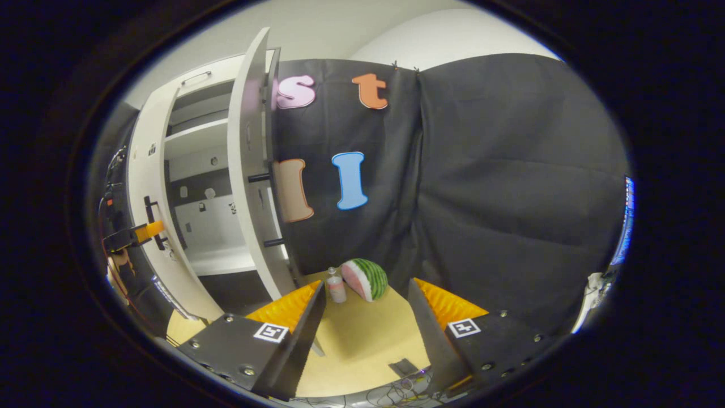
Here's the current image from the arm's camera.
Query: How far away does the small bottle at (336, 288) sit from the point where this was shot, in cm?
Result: 59.6 centimetres
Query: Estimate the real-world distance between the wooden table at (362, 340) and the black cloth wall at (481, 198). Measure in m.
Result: 0.683 metres
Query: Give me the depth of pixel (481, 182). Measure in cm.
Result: 55.9 centimetres
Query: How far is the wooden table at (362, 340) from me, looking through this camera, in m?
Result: 0.427 metres
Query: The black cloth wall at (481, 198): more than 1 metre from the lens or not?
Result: no
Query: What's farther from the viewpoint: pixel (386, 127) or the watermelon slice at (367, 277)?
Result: pixel (386, 127)
